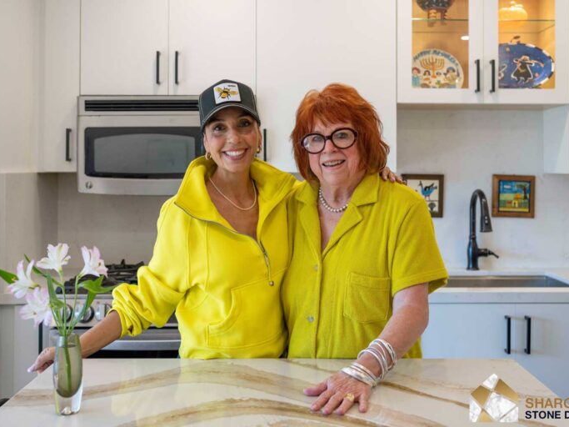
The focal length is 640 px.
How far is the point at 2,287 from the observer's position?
265 cm

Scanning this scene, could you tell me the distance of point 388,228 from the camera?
1568mm

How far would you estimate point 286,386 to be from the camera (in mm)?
1316

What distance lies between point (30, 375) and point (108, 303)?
43 centimetres

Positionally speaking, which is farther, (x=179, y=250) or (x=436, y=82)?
(x=436, y=82)

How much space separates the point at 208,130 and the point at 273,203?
0.84 feet

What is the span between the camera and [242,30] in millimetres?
2908

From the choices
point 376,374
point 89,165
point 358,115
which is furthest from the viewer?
point 89,165

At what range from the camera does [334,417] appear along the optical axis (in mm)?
1179

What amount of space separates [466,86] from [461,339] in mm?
1134

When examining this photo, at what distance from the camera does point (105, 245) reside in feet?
10.8

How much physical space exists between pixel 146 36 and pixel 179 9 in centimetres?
19

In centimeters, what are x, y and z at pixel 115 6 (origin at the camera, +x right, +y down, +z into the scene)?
(-76, -93, 290)

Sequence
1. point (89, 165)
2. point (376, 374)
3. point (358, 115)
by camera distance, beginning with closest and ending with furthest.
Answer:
point (376, 374) < point (358, 115) < point (89, 165)

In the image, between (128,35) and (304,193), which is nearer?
(304,193)

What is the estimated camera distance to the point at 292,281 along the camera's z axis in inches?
64.2

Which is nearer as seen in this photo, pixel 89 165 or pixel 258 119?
pixel 258 119

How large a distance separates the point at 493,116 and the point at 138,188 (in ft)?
5.89

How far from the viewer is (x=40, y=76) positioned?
2.91 meters

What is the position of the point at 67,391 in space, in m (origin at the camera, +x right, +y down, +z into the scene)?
(-0.40, 0.33, 1.18)

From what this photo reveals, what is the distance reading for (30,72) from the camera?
285cm

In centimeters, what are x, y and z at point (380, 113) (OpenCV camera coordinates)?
(43, -45, 291)

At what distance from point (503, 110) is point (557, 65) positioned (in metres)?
0.39
